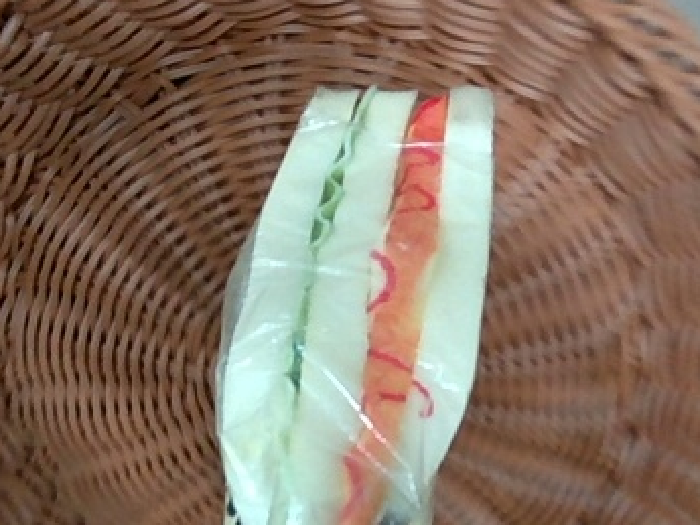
1. Give the 3D distance separating the spot at (7, 234) and the spot at (447, 49).
6.2 inches
2. What's the camera's distance to the spot at (102, 88)?
9.8 inches
3. So how far away from us is the spot at (427, 467) in this picture?
5.5 inches
4. What's the depth of the spot at (467, 45) in this frame?
9.1 inches
5. Is the spot at (7, 234) less than 5 inches away from where the picture was taken? (Y/N)
N
6. If you measured from the camera, would the spot at (447, 49) or the spot at (159, 418) be closer?
the spot at (447, 49)
